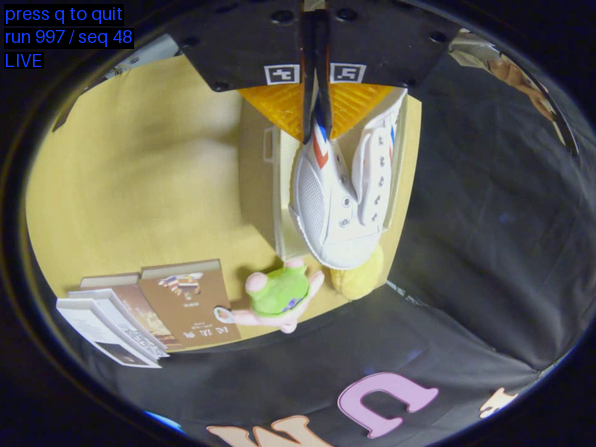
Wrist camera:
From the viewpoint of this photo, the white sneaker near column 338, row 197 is 5.9 inches away.
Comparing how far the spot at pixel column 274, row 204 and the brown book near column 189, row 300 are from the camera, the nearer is the spot at pixel column 274, row 204.
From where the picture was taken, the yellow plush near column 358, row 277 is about 19.5 inches away.
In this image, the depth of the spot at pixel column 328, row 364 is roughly 21.2 inches.
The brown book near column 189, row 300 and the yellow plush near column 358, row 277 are 16.0 inches apart.
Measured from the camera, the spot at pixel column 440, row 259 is 28.1 inches away.
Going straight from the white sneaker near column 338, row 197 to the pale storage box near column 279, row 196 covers 2.7 inches.
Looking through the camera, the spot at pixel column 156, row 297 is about 11.8 inches away.
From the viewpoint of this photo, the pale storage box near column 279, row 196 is 7.7 inches away.
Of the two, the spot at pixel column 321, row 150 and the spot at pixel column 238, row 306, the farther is the spot at pixel column 238, row 306.
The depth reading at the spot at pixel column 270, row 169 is 7.5 inches.
